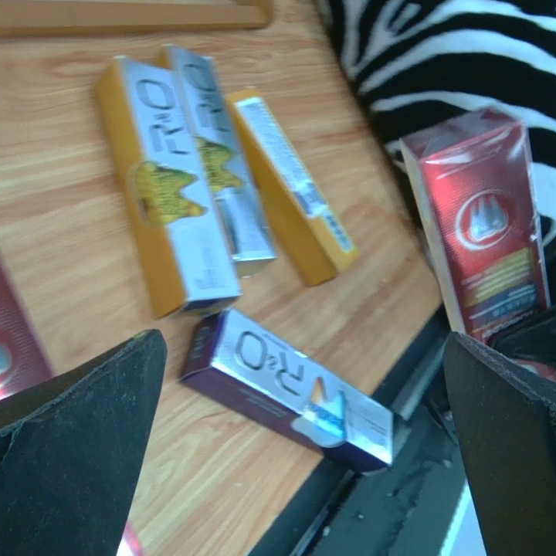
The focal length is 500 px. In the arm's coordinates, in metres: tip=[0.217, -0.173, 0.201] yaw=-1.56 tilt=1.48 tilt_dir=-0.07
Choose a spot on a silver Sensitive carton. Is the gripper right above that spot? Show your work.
Silver Sensitive carton: at (245, 367)
Where the gripper would land: (57, 457)
Gap right in the image ≈ 0.091 m
Gap up in the image ≈ 0.068 m
Image right, in the arm's axes = (cos(yaw), sin(yaw)) = (cos(-1.56), sin(-1.56)) = (0.011, -1.000)
Image up, in the arm's axes = (-sin(yaw), cos(yaw)) = (1.000, 0.011)
Move = gap right × image right + gap up × image up = 0.091 × (0.011, -1.000) + 0.068 × (1.000, 0.011) = (0.069, -0.090) m
Target = tip + move = (0.217, -0.173) + (0.069, -0.090) = (0.286, -0.263) m
Distance to move = √(0.069² + (-0.090)²) = 0.113 m
Lined up (within 0.02 m)? 0.113 ≥ 0.02, so no
